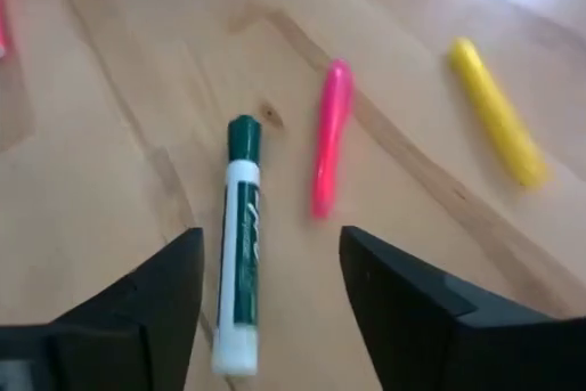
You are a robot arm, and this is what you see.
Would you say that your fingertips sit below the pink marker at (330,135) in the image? Yes.
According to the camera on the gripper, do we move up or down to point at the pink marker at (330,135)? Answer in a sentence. Shift up.
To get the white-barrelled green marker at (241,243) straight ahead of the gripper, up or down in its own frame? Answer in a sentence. The gripper should go down.
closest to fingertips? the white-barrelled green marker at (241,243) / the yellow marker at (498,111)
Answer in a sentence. I'd say the white-barrelled green marker.
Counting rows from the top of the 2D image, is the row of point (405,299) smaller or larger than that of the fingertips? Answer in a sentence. The row number is larger for point (405,299).
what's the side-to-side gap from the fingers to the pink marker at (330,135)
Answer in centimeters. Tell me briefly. Estimate: 3.2 centimeters to the right.
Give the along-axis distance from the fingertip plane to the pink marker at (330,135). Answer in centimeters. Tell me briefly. Roughly 8.7 centimeters ahead of the tips.
